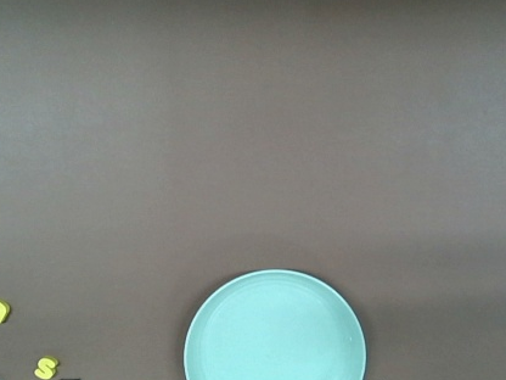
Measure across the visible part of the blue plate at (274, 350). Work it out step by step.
Physical size ~ 19.8 cm
Edge pixels: (184, 357), (365, 357)
Size in pixels = 365 - 184 = 181 px
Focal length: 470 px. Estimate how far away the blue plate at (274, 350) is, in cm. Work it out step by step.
Distance from the camera = focal length * physical size / size in pixels = 470 * 19.8 / 181 = 51.4 cm
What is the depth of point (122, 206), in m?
0.518
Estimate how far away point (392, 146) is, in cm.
51.9
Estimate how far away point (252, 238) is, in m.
0.525
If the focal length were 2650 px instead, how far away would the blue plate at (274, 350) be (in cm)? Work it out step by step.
Distance from the camera = focal length * physical size / size in pixels = 2650 * 19.8 / 181 = 289.9 cm
